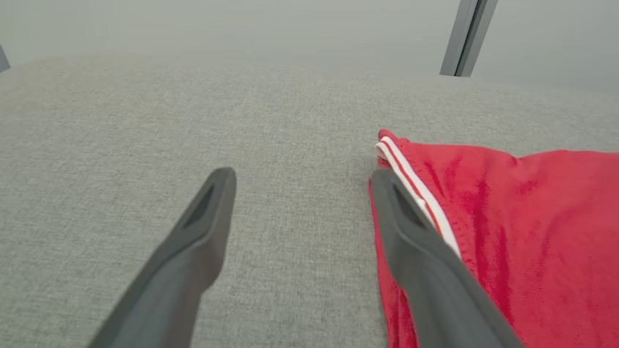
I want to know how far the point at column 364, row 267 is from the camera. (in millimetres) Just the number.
195
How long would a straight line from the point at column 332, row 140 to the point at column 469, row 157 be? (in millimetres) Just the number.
103
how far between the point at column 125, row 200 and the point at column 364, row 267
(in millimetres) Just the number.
151
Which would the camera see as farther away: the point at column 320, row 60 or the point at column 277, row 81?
point at column 320, row 60
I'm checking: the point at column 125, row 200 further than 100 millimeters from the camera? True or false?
true
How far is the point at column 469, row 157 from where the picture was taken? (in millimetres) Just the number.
222
